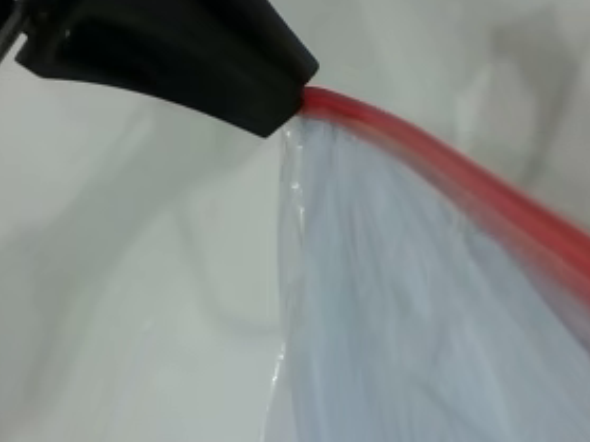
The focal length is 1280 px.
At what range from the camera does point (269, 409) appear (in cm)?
42.8

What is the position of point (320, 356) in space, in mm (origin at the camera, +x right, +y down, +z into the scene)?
(8, 44, 412)

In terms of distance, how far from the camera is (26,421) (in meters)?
0.539

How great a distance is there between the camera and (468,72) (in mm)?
421

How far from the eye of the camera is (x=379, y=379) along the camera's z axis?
15.20 inches

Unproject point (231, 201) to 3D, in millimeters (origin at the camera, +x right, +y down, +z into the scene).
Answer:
(-24, -7, 491)

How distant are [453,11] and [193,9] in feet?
0.541

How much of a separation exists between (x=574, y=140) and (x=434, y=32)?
0.084 meters

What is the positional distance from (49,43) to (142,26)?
2.1 centimetres

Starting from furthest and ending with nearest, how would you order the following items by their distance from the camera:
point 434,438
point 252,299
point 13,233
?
point 13,233 → point 252,299 → point 434,438

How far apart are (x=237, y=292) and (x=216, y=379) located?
3.3cm

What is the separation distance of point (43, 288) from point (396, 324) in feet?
0.759

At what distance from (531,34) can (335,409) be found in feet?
0.430

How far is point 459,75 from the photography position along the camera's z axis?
42.4cm

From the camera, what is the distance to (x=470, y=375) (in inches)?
14.01

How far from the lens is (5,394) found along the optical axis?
1.839 feet

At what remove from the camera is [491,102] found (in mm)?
407

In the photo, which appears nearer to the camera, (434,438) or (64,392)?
(434,438)

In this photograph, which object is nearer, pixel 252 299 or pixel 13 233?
pixel 252 299

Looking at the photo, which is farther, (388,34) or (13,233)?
(13,233)

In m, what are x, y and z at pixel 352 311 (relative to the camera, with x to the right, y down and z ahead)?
(0.018, 0.029, 0.407)

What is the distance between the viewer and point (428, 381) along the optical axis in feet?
1.209

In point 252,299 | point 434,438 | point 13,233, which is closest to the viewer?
point 434,438
